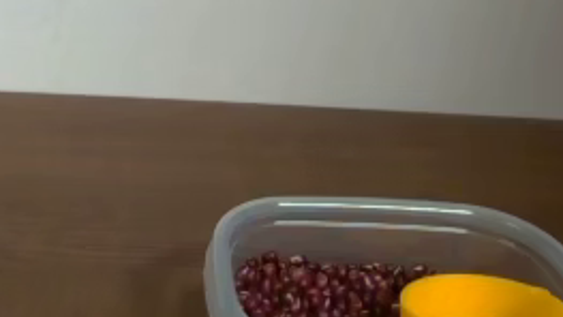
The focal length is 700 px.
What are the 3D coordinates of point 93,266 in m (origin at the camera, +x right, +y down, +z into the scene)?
(-0.109, 0.063, 0.392)

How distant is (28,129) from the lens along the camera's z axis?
1.748ft

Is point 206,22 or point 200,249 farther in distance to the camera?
point 206,22

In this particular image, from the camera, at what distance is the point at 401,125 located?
24.88 inches

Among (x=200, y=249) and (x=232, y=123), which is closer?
(x=200, y=249)

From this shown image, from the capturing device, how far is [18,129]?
530 millimetres

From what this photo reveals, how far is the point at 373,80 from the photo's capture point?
0.644 meters

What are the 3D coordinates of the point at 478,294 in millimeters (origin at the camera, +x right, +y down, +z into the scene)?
(84, 60, 324)

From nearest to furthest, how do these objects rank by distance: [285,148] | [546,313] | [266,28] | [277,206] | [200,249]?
1. [546,313]
2. [277,206]
3. [200,249]
4. [285,148]
5. [266,28]

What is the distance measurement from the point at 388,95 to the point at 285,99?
0.091m

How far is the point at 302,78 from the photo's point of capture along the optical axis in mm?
633

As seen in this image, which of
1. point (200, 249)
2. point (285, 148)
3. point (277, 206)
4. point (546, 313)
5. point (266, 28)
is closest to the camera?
point (546, 313)

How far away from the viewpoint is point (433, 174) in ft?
1.822

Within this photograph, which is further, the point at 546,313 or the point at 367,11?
the point at 367,11

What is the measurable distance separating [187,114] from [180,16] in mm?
84

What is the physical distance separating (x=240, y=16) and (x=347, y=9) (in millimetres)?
90

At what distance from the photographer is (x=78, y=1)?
570 mm

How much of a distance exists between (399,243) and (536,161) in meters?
0.289

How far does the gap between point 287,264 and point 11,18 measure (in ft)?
1.210

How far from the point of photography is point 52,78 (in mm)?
598

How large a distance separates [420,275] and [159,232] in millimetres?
164

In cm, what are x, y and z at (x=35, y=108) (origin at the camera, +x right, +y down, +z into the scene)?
(-21.0, -4.4, 57.1)

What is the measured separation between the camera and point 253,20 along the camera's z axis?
1.974ft
